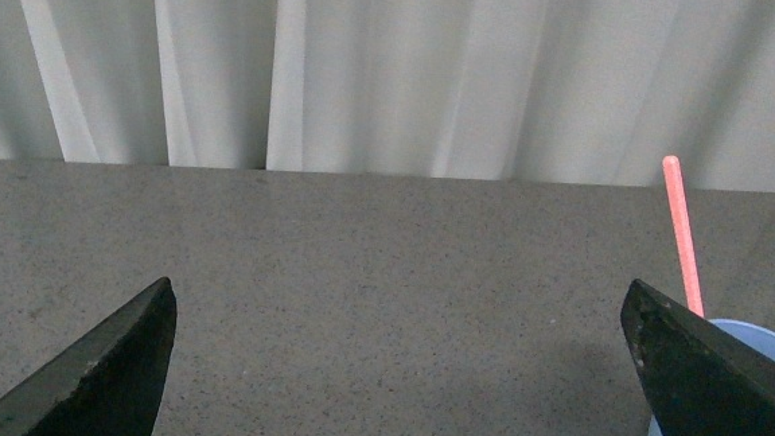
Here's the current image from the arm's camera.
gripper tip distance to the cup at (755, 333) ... 33.5 cm
